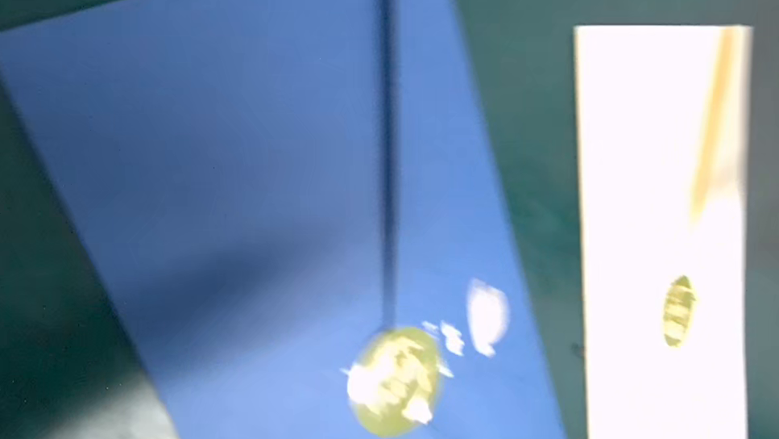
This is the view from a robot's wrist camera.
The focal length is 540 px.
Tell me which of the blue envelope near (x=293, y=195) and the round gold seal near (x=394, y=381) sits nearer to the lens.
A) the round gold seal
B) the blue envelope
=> B)
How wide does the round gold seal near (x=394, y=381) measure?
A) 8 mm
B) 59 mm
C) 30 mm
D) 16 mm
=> C)
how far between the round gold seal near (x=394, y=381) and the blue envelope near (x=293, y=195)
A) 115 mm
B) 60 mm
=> B)
